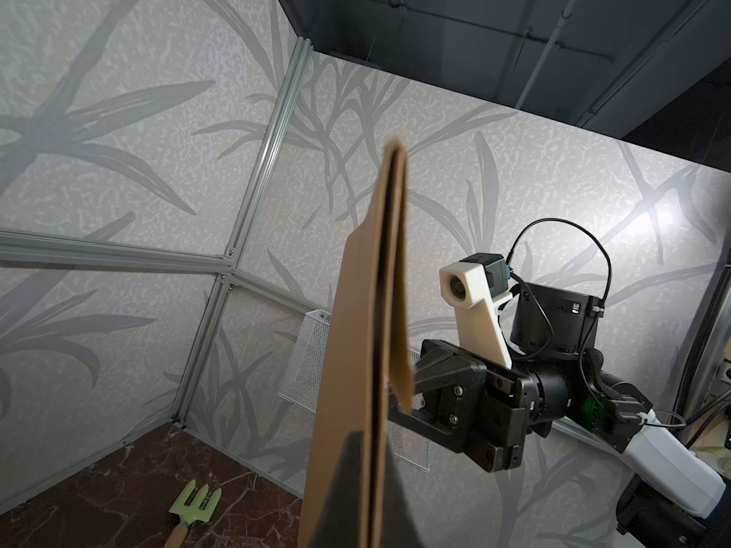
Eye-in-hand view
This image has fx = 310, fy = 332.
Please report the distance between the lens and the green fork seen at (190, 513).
54.8 cm
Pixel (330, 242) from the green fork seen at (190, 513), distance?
57.1 cm
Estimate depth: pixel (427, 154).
73.8 cm
